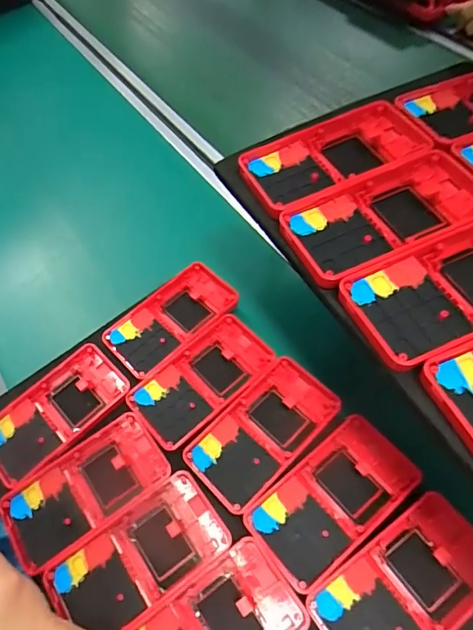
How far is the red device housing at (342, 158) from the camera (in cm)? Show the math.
Endpoints: (250, 190), (409, 119)
Actual size ≈ 12.6 cm
Size in the image = √((409 − 250)² + (190 − 119)²) = 174 px
Focal length ≈ 440 px
Depth = focal length × actual size / size in the image = 440 × 12.6 / 174 = 31.9 cm
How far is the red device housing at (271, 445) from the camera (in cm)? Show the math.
Endpoints: (207, 487), (316, 378)
Actual size ≈ 12.2 cm
Size in the image = √((316 − 207)² + (487 − 378)²) = 154 px
Depth = focal length × actual size / size in the image = 440 × 12.2 / 154 = 34.9 cm
